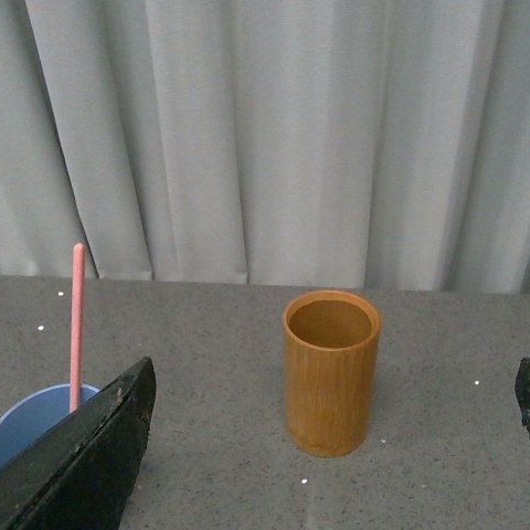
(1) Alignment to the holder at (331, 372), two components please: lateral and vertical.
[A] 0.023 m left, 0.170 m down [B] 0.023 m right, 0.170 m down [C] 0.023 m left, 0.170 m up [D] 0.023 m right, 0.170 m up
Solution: [B] 0.023 m right, 0.170 m down
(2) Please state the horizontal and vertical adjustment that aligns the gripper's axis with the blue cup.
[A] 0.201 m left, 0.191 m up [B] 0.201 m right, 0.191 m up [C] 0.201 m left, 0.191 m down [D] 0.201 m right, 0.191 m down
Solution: [C] 0.201 m left, 0.191 m down
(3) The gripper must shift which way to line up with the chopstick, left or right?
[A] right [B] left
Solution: [B] left
